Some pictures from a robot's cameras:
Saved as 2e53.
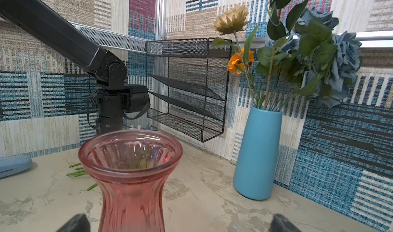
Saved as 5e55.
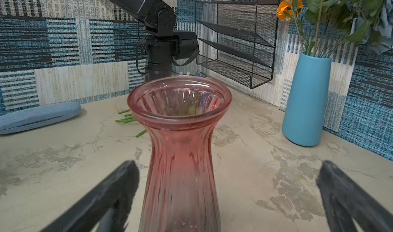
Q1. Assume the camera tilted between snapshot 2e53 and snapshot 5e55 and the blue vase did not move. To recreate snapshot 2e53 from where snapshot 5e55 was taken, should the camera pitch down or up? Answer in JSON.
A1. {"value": "up"}

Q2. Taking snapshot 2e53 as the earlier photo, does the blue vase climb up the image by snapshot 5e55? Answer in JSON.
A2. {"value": "yes"}

